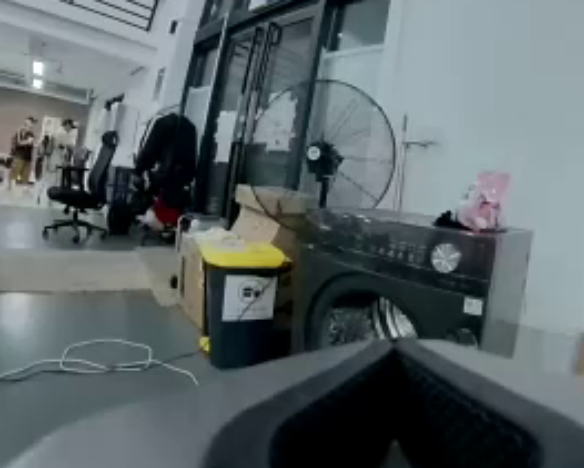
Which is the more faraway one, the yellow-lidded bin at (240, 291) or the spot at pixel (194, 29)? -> the spot at pixel (194, 29)
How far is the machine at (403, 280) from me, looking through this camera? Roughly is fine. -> 0.8 m
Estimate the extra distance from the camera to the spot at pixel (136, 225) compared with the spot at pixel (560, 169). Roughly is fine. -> 3.0 m
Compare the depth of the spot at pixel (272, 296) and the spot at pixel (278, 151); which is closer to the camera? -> the spot at pixel (272, 296)
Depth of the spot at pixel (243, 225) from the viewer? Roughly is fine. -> 2.3 m
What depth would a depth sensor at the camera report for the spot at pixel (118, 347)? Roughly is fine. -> 1.7 m
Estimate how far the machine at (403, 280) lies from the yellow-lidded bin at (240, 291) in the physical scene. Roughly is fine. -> 0.9 m
